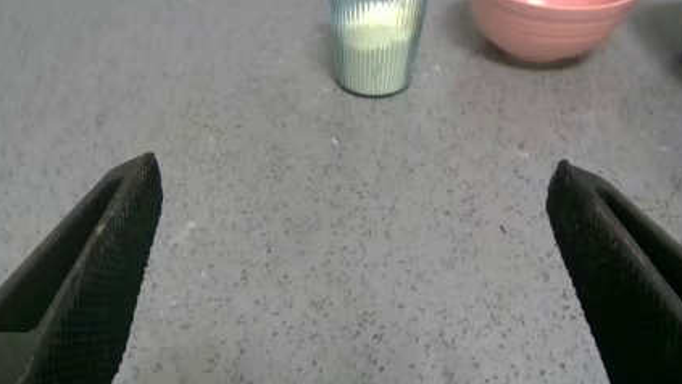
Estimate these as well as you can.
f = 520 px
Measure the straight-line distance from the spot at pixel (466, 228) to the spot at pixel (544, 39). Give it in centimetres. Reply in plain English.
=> The direct distance between the spot at pixel (466, 228) and the spot at pixel (544, 39) works out to 20.0 cm.
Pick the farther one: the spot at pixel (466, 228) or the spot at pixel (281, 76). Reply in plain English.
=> From the camera's viewpoint, the farther of the spot at pixel (466, 228) and the spot at pixel (281, 76) is the spot at pixel (281, 76).
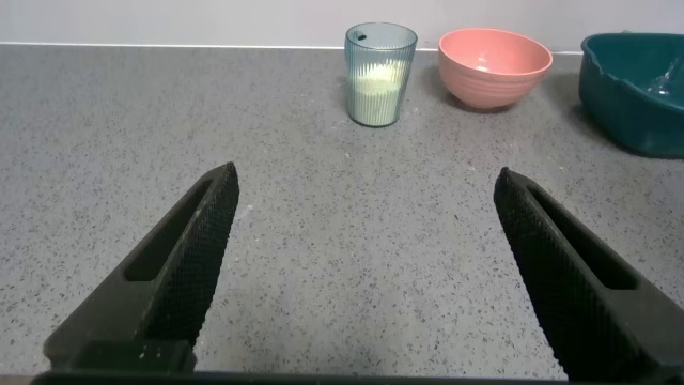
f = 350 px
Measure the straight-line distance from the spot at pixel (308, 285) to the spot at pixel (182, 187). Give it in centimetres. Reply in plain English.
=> The direct distance between the spot at pixel (308, 285) and the spot at pixel (182, 187) works out to 18.6 cm.
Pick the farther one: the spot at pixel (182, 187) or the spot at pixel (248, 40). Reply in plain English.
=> From the camera's viewpoint, the farther of the spot at pixel (182, 187) and the spot at pixel (248, 40) is the spot at pixel (248, 40).
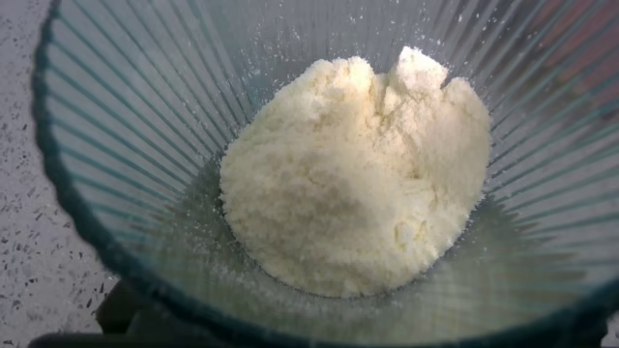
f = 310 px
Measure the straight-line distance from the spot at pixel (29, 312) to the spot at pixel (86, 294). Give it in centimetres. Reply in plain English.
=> The direct distance between the spot at pixel (29, 312) and the spot at pixel (86, 294) works out to 2.5 cm.
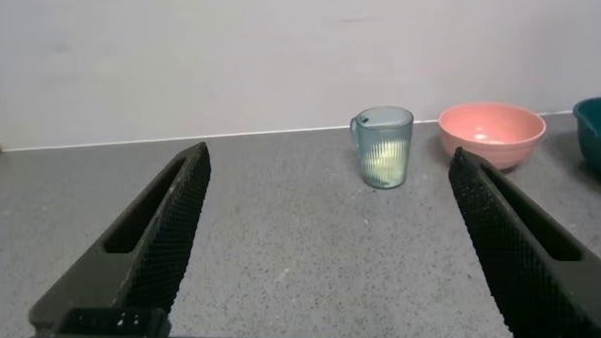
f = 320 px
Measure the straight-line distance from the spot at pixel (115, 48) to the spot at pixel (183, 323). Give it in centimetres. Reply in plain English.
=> The direct distance between the spot at pixel (115, 48) and the spot at pixel (183, 323) works out to 61.7 cm.
